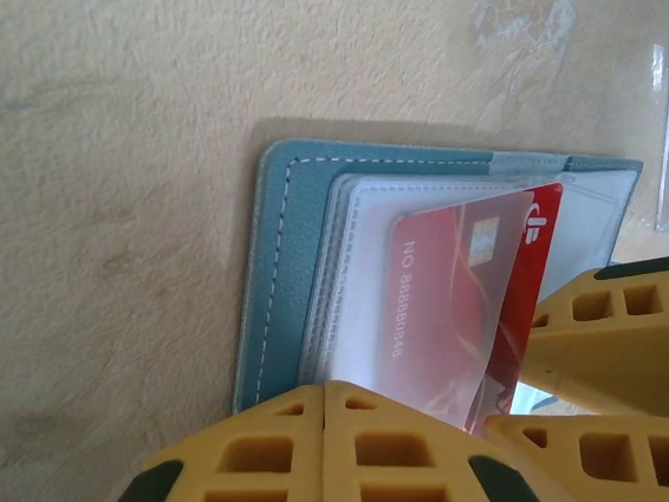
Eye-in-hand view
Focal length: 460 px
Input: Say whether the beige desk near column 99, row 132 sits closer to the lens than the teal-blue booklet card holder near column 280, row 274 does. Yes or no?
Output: yes
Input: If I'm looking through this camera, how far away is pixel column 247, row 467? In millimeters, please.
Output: around 75 millimeters
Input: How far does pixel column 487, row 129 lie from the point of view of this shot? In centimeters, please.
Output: around 11.1 centimeters
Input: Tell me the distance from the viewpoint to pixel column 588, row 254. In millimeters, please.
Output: around 170 millimeters
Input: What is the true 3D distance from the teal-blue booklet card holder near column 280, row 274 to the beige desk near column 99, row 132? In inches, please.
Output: around 1.5 inches
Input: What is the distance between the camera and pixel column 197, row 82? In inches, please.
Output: around 2.5 inches
